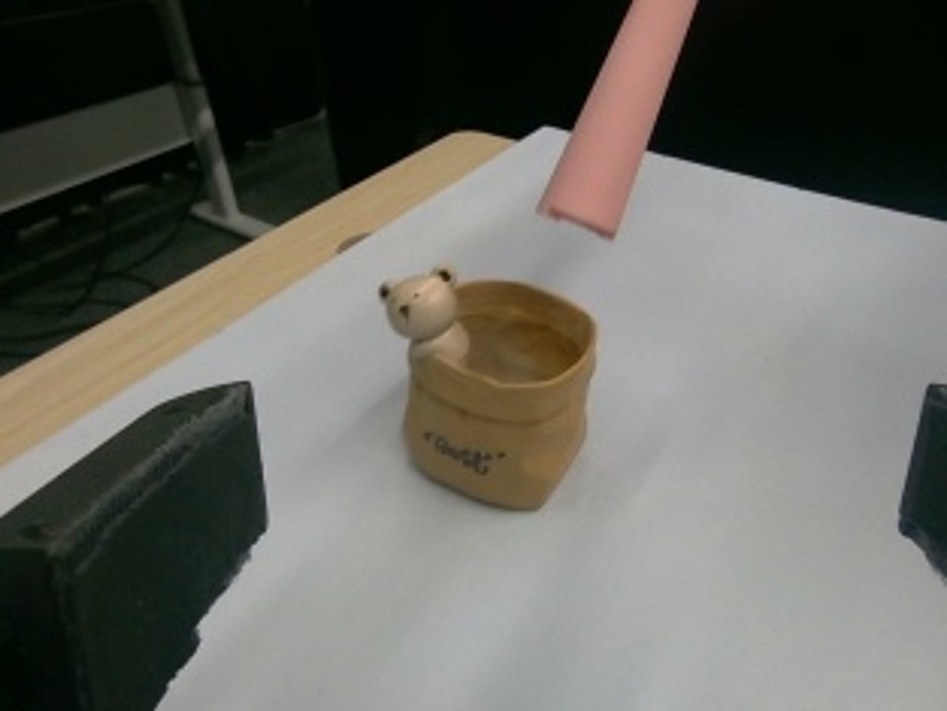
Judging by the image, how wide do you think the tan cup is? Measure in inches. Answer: 2.7 inches
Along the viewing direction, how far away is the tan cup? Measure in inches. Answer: 10.2 inches
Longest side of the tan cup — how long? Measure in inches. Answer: 3.9 inches
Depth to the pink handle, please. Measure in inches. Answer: 8.7 inches
